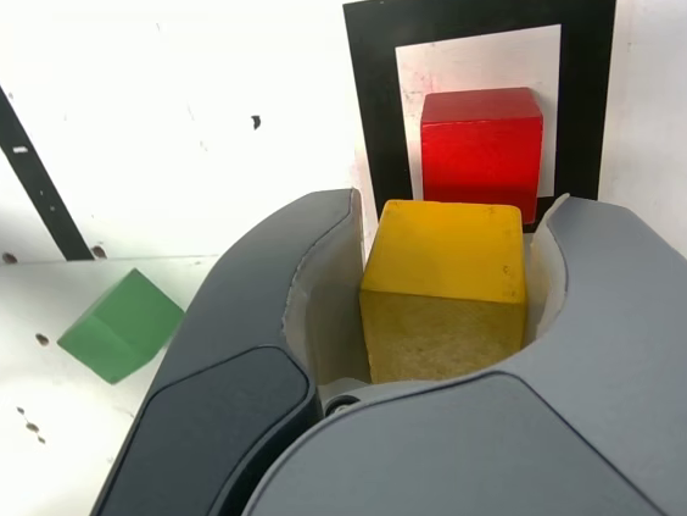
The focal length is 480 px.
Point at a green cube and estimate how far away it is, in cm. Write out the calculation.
Position in the image: (122, 323)
Opposite edges: (96, 302), (151, 357)
Apparent size = √((151 - 96)² + (357 - 302)²) = 78 px
True size ≈ 4.0 cm
Distance = focal length · true size / apparent size = 480 · 4.0 / 78 = 24.6 cm
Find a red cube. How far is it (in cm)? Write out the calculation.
Position in the image: (481, 146)
Opposite edges: (420, 155), (541, 155)
Apparent size = 541 - 420 = 121 px
True size ≈ 4.0 cm
Distance = focal length · true size / apparent size = 480 · 4.0 / 121 = 15.9 cm
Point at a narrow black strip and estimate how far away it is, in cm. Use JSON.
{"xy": [24, 151], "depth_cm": 24.2}
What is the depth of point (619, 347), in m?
0.065
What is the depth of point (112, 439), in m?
0.374
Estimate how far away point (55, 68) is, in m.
0.215
